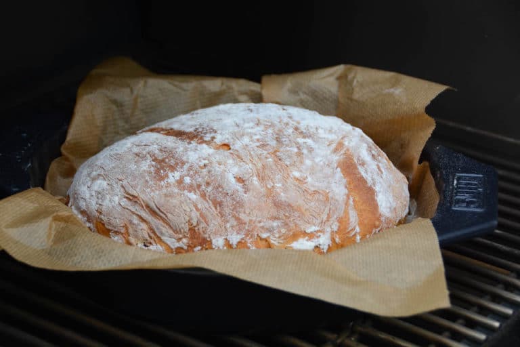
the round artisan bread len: 240 millimeters.
